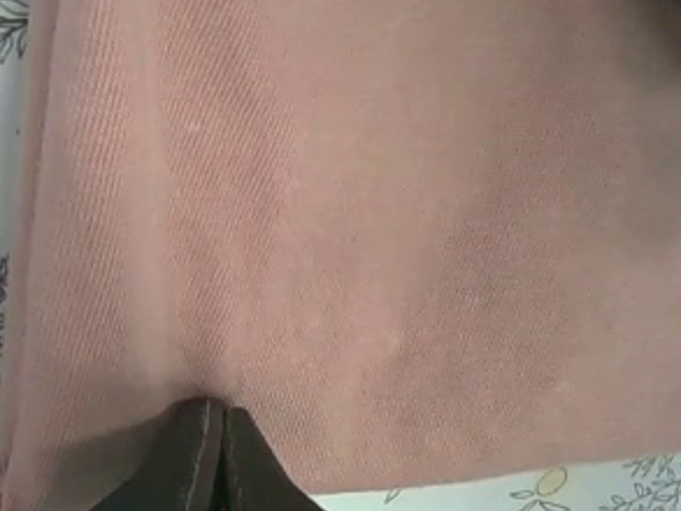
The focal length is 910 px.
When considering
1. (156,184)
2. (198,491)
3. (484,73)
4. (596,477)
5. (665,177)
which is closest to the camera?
(198,491)

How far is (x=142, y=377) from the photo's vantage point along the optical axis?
13.3cm

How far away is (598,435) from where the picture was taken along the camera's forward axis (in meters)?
0.20

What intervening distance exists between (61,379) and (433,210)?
66 mm

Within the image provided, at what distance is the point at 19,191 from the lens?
117mm

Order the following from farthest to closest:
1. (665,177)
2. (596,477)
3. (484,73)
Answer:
(596,477)
(665,177)
(484,73)

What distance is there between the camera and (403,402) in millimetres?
169

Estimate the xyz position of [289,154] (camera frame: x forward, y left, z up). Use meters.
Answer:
(0.134, 0.008, 0.015)

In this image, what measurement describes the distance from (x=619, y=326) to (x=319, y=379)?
0.216 feet

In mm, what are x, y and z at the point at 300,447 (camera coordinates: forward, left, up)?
(161, 7, -34)

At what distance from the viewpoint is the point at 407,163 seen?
0.15m

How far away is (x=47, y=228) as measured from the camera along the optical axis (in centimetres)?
11.7

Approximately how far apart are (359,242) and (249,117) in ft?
0.10

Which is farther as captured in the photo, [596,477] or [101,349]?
[596,477]

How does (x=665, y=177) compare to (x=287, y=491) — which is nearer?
(x=287, y=491)

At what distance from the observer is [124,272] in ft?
0.41

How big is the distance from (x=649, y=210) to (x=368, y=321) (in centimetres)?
5.8

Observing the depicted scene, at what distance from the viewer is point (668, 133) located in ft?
0.55

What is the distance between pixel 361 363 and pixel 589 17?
66 mm

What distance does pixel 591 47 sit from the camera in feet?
0.49

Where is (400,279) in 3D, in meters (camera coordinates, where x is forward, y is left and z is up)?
(0.156, -0.010, -0.004)
